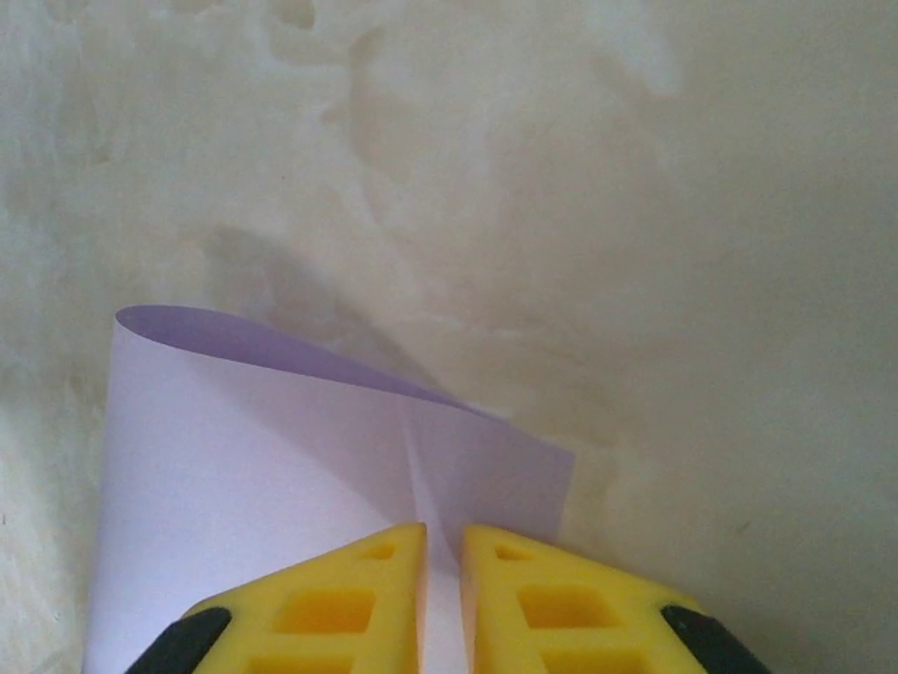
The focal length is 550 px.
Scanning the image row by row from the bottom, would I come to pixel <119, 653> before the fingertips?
yes
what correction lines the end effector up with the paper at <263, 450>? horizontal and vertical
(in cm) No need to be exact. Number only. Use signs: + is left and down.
+4, -1
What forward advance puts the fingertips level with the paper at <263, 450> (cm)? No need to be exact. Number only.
2
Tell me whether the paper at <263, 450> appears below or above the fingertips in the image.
above
